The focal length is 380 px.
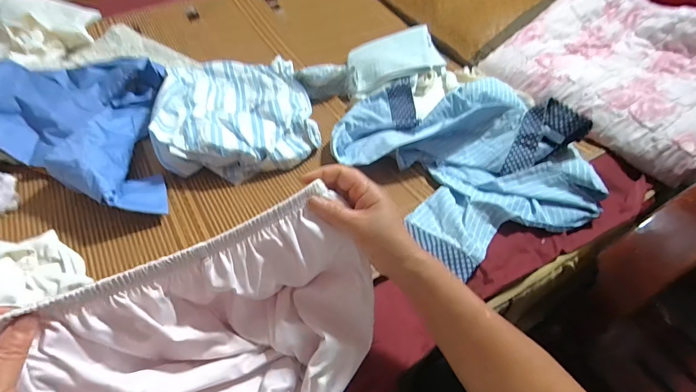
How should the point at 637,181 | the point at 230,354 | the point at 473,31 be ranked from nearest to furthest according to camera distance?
1. the point at 230,354
2. the point at 637,181
3. the point at 473,31

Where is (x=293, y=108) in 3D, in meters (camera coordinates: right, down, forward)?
(-0.102, -0.163, 0.705)

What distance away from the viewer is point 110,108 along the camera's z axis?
0.723m

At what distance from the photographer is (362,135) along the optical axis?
696mm

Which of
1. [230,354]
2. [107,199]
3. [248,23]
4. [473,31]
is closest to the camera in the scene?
[230,354]

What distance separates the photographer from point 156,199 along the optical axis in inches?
23.17

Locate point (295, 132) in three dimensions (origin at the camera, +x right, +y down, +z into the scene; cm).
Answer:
(-9.3, -11.2, 66.4)

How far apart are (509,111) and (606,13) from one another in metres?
0.416

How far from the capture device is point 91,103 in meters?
0.710

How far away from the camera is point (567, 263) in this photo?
0.575 meters

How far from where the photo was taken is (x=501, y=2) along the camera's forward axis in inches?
38.04

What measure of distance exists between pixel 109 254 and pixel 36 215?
0.151 metres

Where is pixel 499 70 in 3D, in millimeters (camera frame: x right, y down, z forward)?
(326, -270, 813)

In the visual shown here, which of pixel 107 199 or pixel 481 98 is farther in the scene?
pixel 481 98

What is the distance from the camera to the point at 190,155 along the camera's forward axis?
0.602 m

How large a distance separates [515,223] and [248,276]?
413mm

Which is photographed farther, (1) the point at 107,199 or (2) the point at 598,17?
(2) the point at 598,17

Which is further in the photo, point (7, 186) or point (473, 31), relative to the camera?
point (473, 31)

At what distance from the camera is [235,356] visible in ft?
1.345

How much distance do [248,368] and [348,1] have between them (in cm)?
99.8

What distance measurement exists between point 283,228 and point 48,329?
0.205 meters

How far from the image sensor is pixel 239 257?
1.234ft

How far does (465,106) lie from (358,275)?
1.377ft
